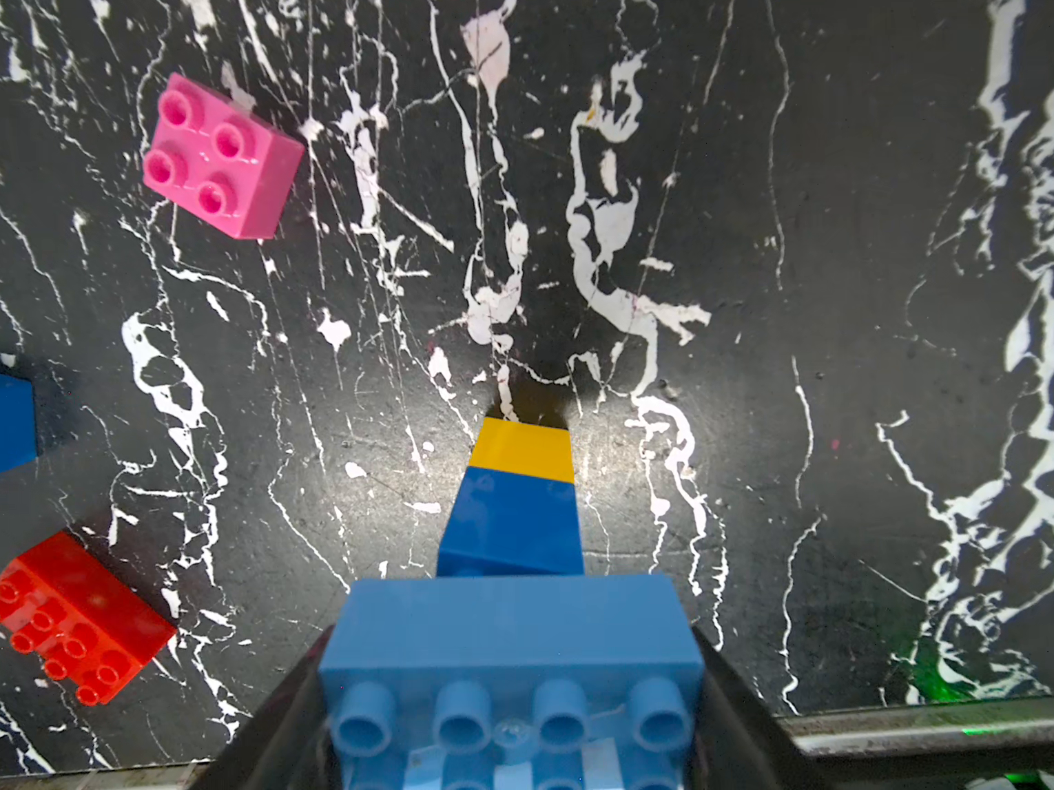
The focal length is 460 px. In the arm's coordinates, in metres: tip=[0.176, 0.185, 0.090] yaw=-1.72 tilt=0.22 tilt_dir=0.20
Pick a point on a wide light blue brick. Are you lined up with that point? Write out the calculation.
Wide light blue brick: at (510, 630)
Spot straight below the gripper: (522, 646)
Offset right in the image ≈ -0.001 m
Offset up in the image ≈ 0.018 m
Image right, in the arm's axes = (cos(yaw), sin(yaw)) = (cos(-1.72), sin(-1.72)) = (-0.149, -0.989)
Image up, in the arm's axes = (-sin(yaw), cos(yaw)) = (0.989, -0.149)
Move = offset right * image right + offset up * image up = -0.001 * (-0.149, -0.989) + 0.018 * (0.989, -0.149) = (0.018, -0.002) m
Goal = tip + move = (0.176, 0.185) + (0.018, -0.002) = (0.194, 0.183) m
Length of the move = sqrt(0.018^2 + (-0.002)^2) = 0.018 m
Lined up (within 0.02 m)? 0.018 < 0.02, so yes
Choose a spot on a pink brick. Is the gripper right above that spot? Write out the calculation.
Pink brick: at (222, 156)
Spot straight below the gripper: (522, 646)
Offset right in the image ≈ -0.092 m
Offset up in the image ≈ 0.097 m
Image right, in the arm's axes = (cos(yaw), sin(yaw)) = (cos(-1.72), sin(-1.72)) = (-0.149, -0.989)
Image up, in the arm's axes = (-sin(yaw), cos(yaw)) = (0.989, -0.149)
Move = offset right * image right + offset up * image up = -0.092 * (-0.149, -0.989) + 0.097 * (0.989, -0.149) = (0.110, 0.077) m
Goal = tip + move = (0.176, 0.185) + (0.110, 0.077) = (0.286, 0.262) m
Length of the move = sqrt(0.110^2 + 0.077^2) = 0.134 m
Lined up (within 0.02 m)? 0.134 >= 0.02, so no
